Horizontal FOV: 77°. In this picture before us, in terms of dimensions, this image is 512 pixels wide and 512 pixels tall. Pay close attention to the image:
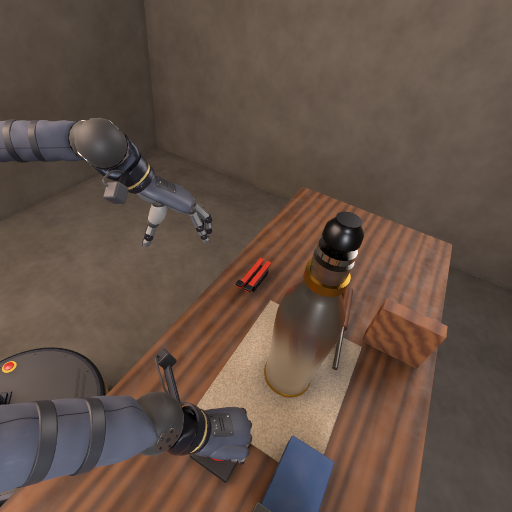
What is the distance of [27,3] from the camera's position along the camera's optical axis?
1822 mm

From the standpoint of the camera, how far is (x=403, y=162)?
7.149ft

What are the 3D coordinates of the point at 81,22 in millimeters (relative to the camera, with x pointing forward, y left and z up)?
(2116, 1148, 1536)

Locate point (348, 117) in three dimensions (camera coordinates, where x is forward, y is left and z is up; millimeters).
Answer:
(2190, -630, 943)

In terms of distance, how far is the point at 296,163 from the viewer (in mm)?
2577

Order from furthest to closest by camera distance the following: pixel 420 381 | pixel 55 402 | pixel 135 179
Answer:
pixel 420 381, pixel 135 179, pixel 55 402

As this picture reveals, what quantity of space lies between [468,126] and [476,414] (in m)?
1.59

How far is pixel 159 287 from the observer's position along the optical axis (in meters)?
1.95

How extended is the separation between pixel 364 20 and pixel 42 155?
1.94 meters

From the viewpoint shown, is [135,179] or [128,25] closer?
[135,179]

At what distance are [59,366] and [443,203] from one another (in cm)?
239.5

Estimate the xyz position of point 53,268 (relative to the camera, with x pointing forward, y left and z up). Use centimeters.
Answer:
(195.5, 123.0, -7.6)

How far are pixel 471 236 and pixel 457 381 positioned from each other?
3.402 ft

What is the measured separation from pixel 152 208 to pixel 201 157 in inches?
103.04

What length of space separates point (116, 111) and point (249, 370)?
2.62 m

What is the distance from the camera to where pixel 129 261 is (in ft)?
6.80

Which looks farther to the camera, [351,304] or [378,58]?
[378,58]

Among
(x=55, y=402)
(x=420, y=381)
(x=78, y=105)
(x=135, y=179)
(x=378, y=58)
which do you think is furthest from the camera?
(x=78, y=105)

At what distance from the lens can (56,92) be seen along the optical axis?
216.2 cm

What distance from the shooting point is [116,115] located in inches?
104.51

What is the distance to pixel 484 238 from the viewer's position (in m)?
2.20

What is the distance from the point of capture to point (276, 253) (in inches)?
43.42

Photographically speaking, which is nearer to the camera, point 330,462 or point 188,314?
point 330,462
